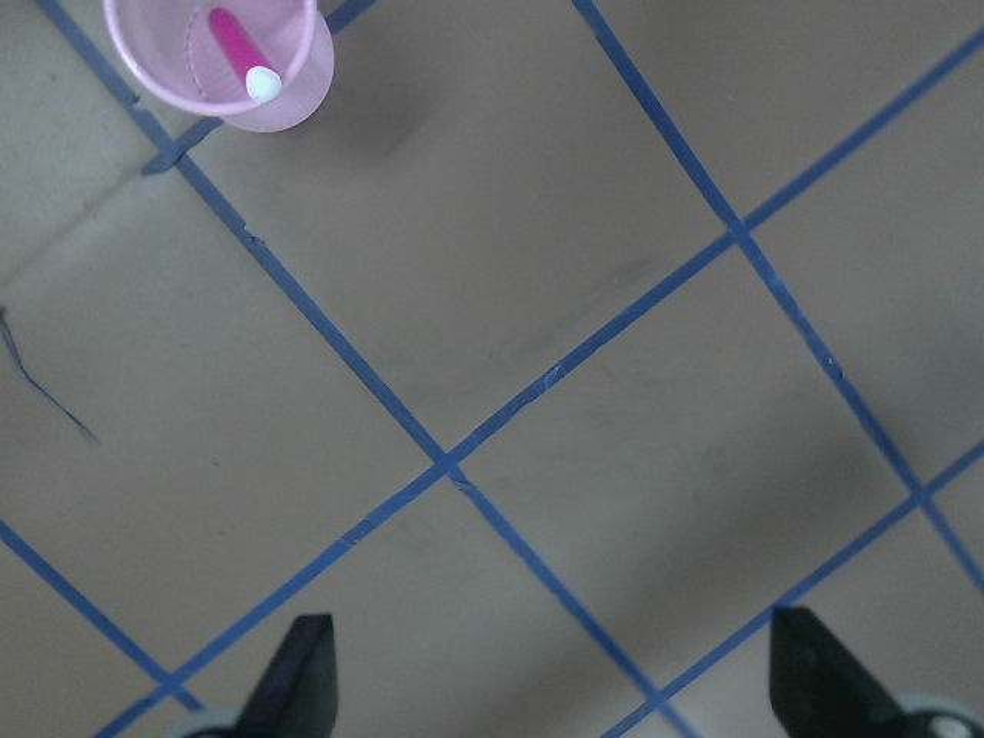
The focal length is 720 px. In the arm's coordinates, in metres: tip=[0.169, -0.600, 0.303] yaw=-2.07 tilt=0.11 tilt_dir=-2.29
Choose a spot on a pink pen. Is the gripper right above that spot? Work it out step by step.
Pink pen: at (254, 69)
Going straight down, the gripper lands at: (464, 397)
Offset right in the image ~ -0.093 m
Offset up in the image ~ 0.167 m
Image right, in the arm's axes = (cos(yaw), sin(yaw)) = (cos(-2.07), sin(-2.07)) = (-0.479, -0.878)
Image up, in the arm's axes = (-sin(yaw), cos(yaw)) = (0.878, -0.479)
Move = offset right * image right + offset up * image up = -0.093 * (-0.479, -0.878) + 0.167 * (0.878, -0.479) = (0.191, 0.002) m
New position = tip + move = (0.169, -0.600) + (0.191, 0.002) = (0.360, -0.598) m
Length of the move = sqrt(0.191**2 + 0.002**2) = 0.191 m
Lined up (within 0.02 m)? 0.191 >= 0.02, so no
